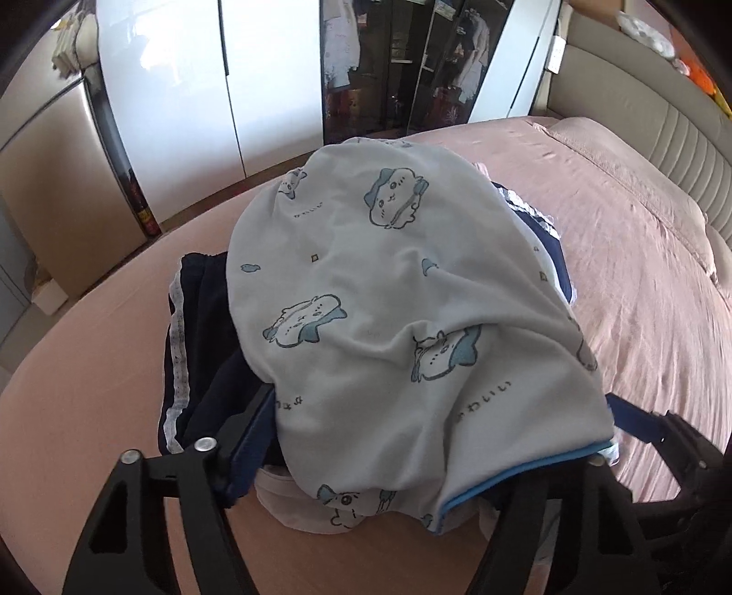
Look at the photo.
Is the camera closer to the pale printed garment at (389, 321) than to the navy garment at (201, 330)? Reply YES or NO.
YES

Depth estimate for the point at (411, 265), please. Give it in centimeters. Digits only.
13.8

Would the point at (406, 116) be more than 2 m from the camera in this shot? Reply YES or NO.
NO

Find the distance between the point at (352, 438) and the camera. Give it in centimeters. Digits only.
10.7

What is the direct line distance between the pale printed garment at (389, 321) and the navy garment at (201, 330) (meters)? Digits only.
0.117

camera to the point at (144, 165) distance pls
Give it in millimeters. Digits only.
618

